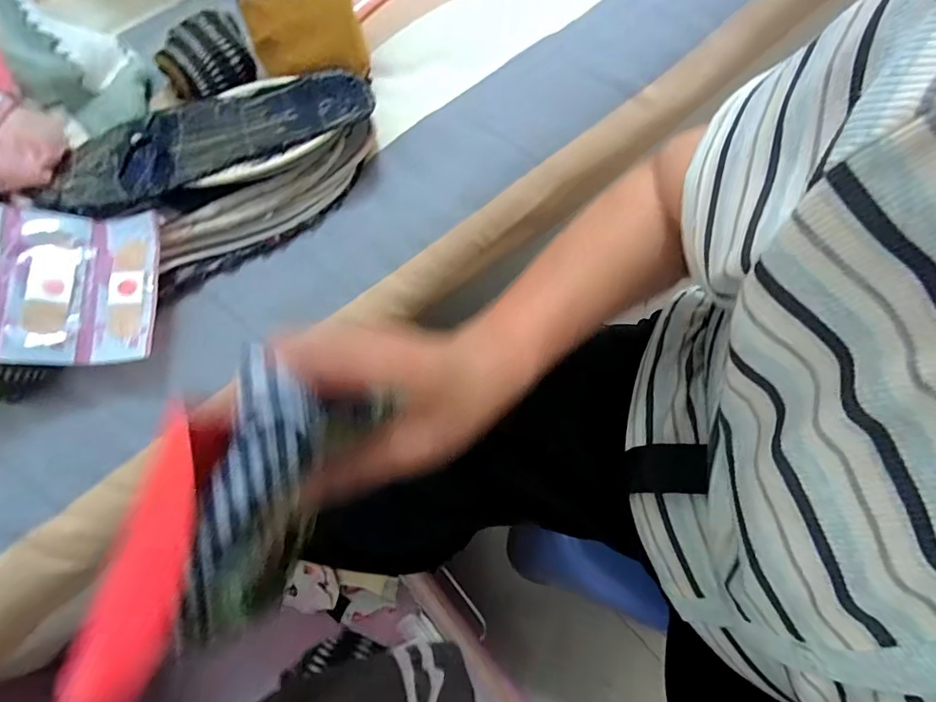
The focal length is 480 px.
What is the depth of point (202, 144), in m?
0.313
